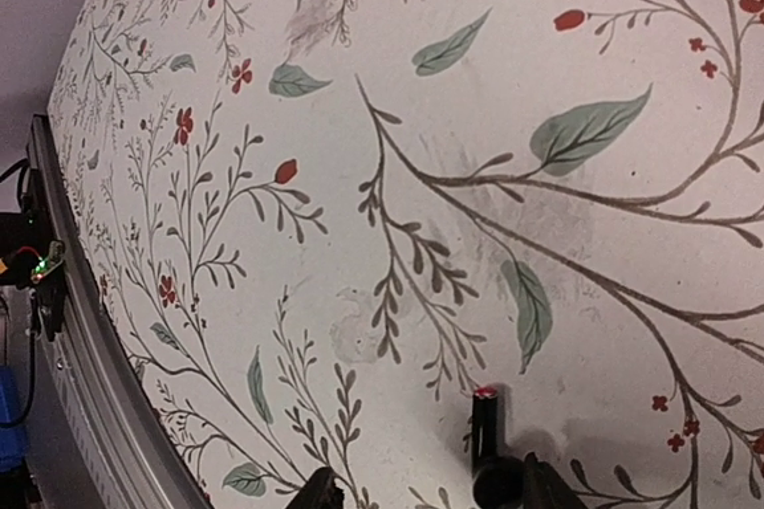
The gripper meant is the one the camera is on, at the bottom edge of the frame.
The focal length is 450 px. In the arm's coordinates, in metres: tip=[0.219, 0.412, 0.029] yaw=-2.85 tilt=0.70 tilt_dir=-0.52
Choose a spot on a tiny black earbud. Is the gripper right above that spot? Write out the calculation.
Tiny black earbud: at (496, 489)
Going straight down, the gripper lands at: (467, 457)
Error right in the image ≈ 0.011 m
Error up in the image ≈ -0.003 m
Image right, in the arm's axes = (cos(yaw), sin(yaw)) = (cos(-2.85), sin(-2.85)) = (-0.958, -0.287)
Image up, in the arm's axes = (-sin(yaw), cos(yaw)) = (0.287, -0.958)
Move = error right * image right + error up * image up = 0.011 * (-0.958, -0.287) + (-0.003) * (0.287, -0.958) = (-0.011, 0.000) m
Target = tip + move = (0.219, 0.412) + (-0.011, 0.000) = (0.208, 0.412) m
Length of the move = sqrt((-0.011)^2 + 0.000^2) = 0.011 m
Lined up (within 0.02 m)? 0.011 < 0.02, so yes
